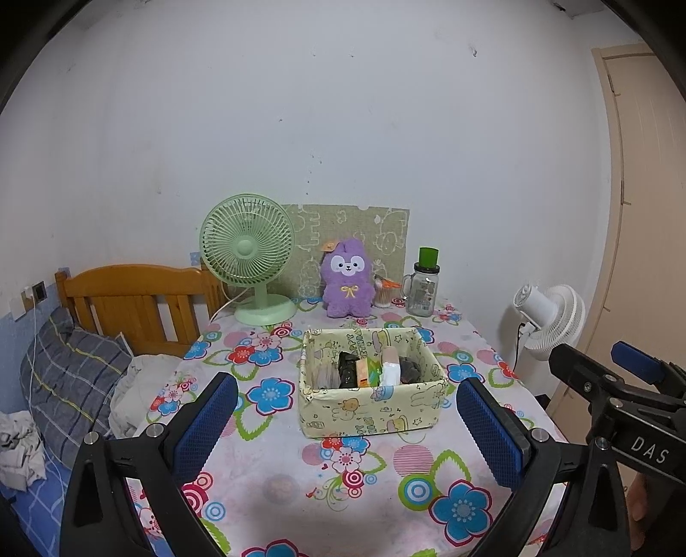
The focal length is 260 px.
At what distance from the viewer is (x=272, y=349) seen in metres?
0.546

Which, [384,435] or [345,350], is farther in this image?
[345,350]

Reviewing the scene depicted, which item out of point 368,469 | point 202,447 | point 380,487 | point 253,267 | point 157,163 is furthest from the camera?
point 157,163

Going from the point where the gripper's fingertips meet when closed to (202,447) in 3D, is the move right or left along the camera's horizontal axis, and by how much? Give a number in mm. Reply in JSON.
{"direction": "left", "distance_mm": 50}

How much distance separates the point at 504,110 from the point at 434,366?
89.2cm

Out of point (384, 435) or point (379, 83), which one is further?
point (379, 83)

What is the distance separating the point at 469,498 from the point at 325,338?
334 mm

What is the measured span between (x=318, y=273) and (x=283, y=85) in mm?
599

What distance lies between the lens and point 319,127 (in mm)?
627

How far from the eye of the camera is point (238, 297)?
0.788 m

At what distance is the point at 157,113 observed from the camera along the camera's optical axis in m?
0.524

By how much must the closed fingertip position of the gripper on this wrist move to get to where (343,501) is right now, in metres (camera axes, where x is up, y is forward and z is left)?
(-0.206, 0.116, 0.003)

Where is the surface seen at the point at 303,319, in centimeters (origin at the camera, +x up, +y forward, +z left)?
(-5.2, 68.5, 11.1)

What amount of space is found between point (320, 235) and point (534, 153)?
841 millimetres

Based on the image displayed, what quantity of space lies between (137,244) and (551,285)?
5.326ft

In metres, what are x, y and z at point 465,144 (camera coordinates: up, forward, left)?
(0.490, 0.664, -0.377)

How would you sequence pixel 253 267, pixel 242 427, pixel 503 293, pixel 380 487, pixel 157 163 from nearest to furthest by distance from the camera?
pixel 380 487 < pixel 242 427 < pixel 253 267 < pixel 157 163 < pixel 503 293

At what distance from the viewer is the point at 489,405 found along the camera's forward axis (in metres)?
0.082

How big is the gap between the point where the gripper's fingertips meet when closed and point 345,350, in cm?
32.2

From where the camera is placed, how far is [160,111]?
1.719 ft

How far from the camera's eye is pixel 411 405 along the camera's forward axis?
0.325m

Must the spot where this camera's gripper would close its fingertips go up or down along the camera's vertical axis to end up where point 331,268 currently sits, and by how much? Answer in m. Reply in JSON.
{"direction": "up", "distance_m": 0.119}

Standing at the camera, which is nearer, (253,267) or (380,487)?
(380,487)

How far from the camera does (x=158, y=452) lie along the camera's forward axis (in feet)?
0.172

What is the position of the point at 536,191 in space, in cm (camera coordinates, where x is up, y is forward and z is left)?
(39.9, 72.9, -70.4)

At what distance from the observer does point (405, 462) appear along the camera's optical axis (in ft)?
0.993

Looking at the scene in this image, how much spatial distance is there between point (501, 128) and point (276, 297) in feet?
3.059
